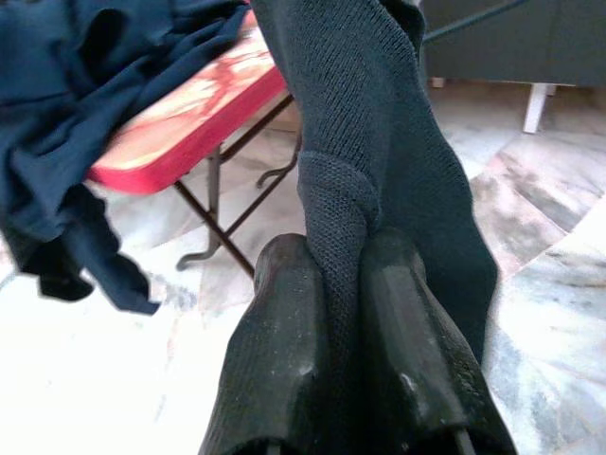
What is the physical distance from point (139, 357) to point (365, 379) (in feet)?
3.262

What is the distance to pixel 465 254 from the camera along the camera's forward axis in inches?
4.65

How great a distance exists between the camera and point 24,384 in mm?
934

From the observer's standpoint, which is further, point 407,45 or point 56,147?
point 56,147

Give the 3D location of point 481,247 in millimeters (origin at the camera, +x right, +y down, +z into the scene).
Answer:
(54, 7, 118)

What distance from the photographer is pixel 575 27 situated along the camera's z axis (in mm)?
888

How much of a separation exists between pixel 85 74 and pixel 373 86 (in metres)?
0.260

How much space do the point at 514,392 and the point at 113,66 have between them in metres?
0.819

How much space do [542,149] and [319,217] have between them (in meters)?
1.295

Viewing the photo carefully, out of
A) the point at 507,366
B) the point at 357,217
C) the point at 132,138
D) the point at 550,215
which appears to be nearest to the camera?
the point at 357,217

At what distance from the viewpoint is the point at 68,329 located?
1026mm

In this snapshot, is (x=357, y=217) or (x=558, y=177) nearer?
(x=357, y=217)

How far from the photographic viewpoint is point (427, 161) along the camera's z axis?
10.8 centimetres

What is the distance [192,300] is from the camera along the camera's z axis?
1008 millimetres

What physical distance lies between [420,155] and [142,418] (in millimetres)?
916

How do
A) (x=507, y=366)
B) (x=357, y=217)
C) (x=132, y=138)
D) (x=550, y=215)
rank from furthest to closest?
1. (x=550, y=215)
2. (x=507, y=366)
3. (x=132, y=138)
4. (x=357, y=217)

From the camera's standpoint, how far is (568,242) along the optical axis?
909 millimetres

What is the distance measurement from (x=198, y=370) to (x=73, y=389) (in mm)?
315

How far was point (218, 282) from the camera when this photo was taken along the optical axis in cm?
103.6

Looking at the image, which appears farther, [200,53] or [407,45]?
[200,53]

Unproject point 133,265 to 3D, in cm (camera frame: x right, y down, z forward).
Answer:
(-18.4, 4.3, 40.6)

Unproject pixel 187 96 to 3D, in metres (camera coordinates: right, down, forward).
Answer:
(-0.091, -0.098, 0.291)

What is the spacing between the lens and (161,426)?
795 millimetres
